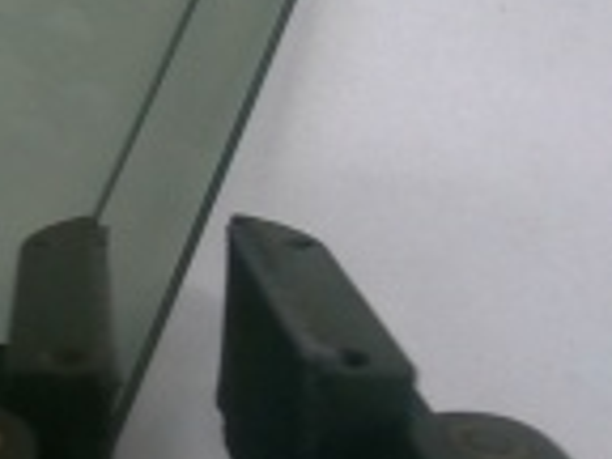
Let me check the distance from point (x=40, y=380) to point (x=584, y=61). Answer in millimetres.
106
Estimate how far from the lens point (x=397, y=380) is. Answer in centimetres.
7.6
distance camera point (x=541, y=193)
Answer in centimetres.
14.2
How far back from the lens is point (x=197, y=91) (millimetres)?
137
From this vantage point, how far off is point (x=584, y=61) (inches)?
5.8
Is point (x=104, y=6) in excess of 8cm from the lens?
yep
